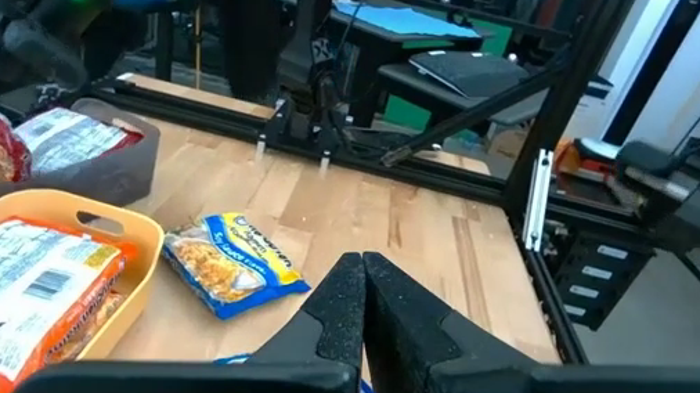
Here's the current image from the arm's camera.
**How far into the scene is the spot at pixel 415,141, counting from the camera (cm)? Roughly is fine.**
72 centimetres.

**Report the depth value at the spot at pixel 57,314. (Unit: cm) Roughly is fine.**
29 centimetres.

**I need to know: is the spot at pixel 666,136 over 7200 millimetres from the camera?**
No.

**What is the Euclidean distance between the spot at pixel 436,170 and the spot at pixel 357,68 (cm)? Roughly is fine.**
52 centimetres.

